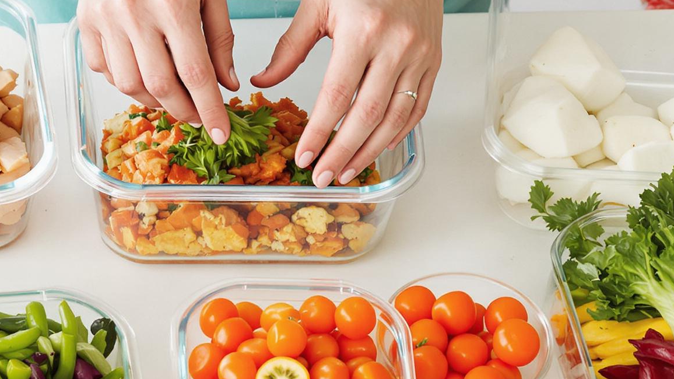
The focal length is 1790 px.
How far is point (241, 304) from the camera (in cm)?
97.3
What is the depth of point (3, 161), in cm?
101.9
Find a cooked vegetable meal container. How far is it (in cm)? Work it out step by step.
Position in the image: (234, 175)
Opposite edges: (74, 137), (409, 186)
Size in the image = √((409 − 74)² + (186 − 137)²) = 339 px
Real size ≈ 19.2 cm
Depth = focal length × real size ÷ size in the image = 1790 × 19.2 ÷ 339 = 101.4 cm
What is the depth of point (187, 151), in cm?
100.2
